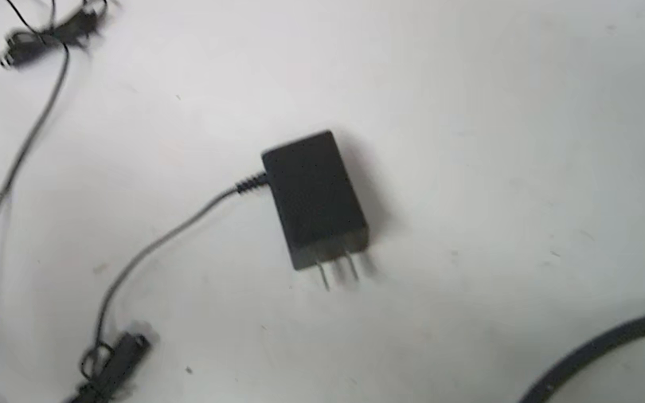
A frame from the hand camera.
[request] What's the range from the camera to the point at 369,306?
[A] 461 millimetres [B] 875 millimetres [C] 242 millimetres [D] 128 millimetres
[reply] C
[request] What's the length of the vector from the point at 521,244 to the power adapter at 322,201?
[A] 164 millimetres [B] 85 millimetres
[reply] B
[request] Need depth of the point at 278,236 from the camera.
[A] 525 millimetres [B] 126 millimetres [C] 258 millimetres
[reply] C
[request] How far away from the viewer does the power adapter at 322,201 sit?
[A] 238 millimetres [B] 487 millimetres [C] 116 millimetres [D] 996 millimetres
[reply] A
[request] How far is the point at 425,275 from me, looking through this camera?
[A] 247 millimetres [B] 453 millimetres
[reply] A
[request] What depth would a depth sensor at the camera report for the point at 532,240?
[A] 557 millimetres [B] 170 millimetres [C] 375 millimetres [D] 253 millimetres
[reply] D
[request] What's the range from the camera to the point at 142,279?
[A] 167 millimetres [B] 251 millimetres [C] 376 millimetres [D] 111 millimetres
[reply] B
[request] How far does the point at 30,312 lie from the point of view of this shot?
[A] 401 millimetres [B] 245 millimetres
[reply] B
